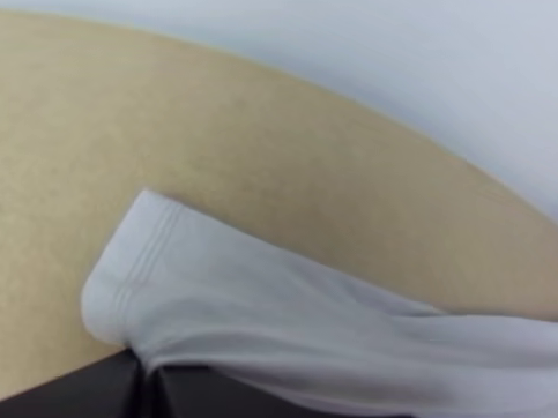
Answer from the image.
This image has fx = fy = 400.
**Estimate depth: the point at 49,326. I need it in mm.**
135 mm

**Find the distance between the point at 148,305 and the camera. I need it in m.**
0.159 m

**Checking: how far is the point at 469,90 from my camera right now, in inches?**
15.4 in

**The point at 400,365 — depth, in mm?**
205 mm

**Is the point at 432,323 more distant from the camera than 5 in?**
yep

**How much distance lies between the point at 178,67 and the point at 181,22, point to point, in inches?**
2.5 in

